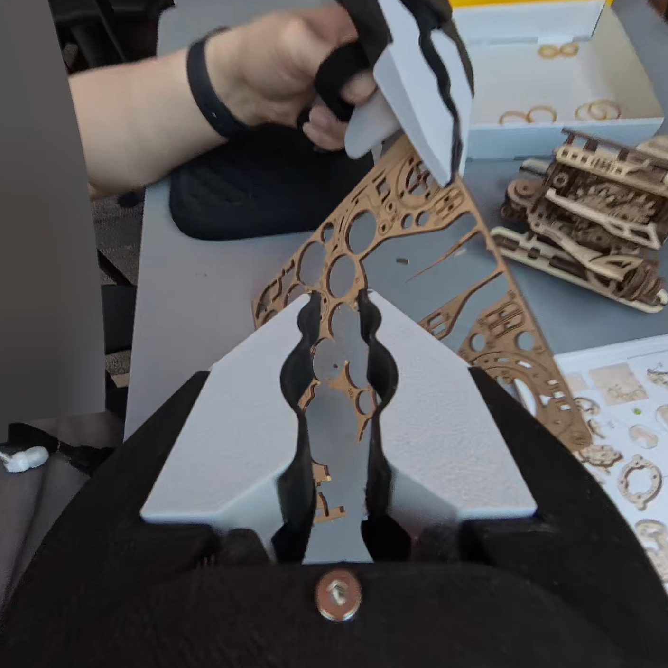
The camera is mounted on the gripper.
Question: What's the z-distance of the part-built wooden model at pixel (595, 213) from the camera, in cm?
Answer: 24.4

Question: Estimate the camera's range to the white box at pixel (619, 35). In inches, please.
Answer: 14.2

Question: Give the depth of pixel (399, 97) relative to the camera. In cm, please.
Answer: 16.9

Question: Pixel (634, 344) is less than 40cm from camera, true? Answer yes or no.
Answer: Yes.

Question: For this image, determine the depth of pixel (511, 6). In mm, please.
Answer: 386

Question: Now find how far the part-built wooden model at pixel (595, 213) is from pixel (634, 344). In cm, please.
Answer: 9.7

